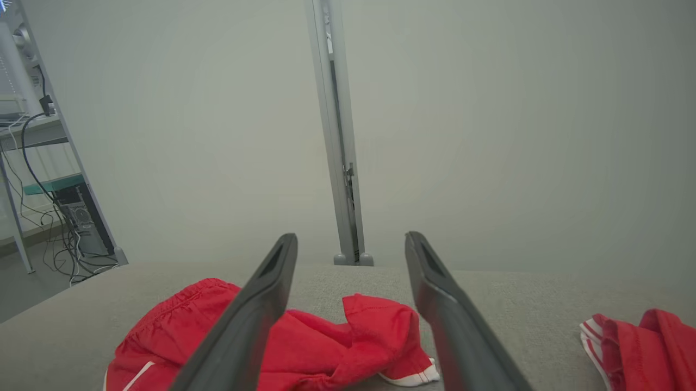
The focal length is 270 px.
<question>Tell me by how much point (341, 166) is farther from the camera than point (423, 266). Measure in mm.</question>
<answer>610 mm</answer>
<question>Tell me by how much point (179, 115) is farther from the camera than point (433, 62). Measure in mm.</question>
<answer>208 mm</answer>
<question>Tell me by how much point (519, 99) is farther from the camera than point (383, 369). Measure in mm.</question>
<answer>312 mm</answer>
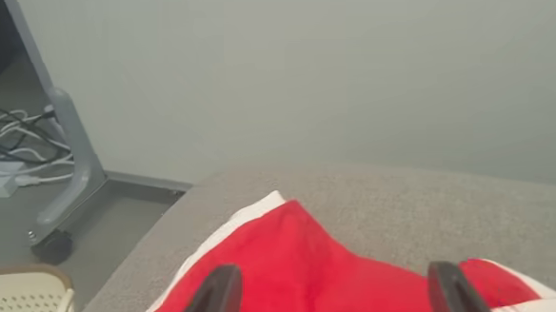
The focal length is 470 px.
<question>Tell me by how much point (108, 11) is farther from the camera than point (400, 248). Measure in mm.</question>
<answer>465 mm</answer>
<question>Tell me by how much point (141, 200) is farther from the camera than point (276, 274). Measure in mm.</question>
<answer>739 mm</answer>
<question>Tell me by how much point (37, 181) is farther from the camera than point (421, 85). Measure in mm.</question>
<answer>451 mm</answer>
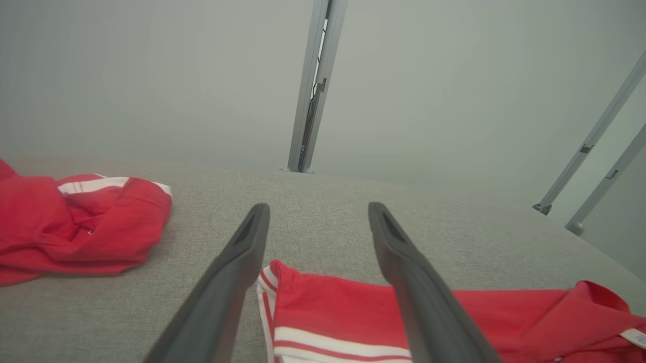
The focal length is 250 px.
<question>Tell me by how much point (330, 14) is farther from the camera than point (468, 208). Measure in mm.</question>
<answer>114 mm</answer>
<question>Tell me by how much point (387, 48) is farther from the camera than point (320, 238). Measure in mm.</question>
<answer>343 mm</answer>
<question>Tell me by how much point (325, 286) is farther from the camera than point (443, 289). Measure in mm.</question>
<answer>137 mm</answer>
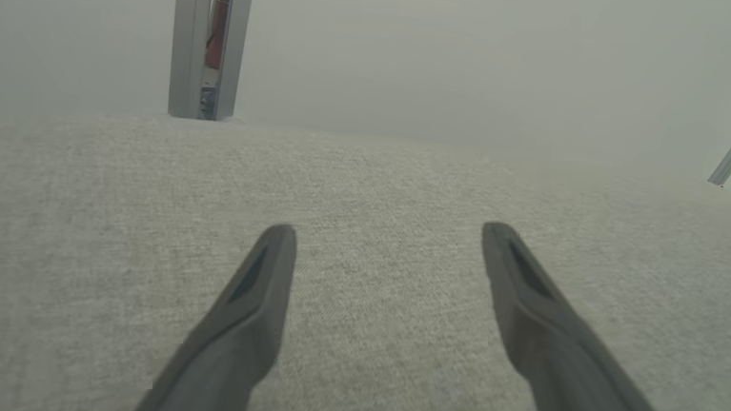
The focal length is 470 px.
<question>Tell me by how much point (178, 51) is farther from the camera than point (41, 310). Measure in mm.</question>
<answer>380 mm</answer>
<question>Tell me by how much point (557, 2) is farther from the camera than point (68, 13). Measure in mm.</question>
<answer>164 mm</answer>
<question>Tell me by how much point (197, 283) is farther from the camera than point (100, 341). Measure in mm.</question>
<answer>24 mm</answer>
